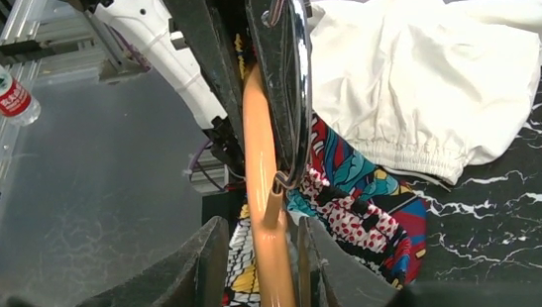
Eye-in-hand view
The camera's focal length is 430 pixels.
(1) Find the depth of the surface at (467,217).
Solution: 57.7 centimetres.
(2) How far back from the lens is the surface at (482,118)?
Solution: 61.6 centimetres.
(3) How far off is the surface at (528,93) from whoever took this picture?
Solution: 63.6 centimetres.
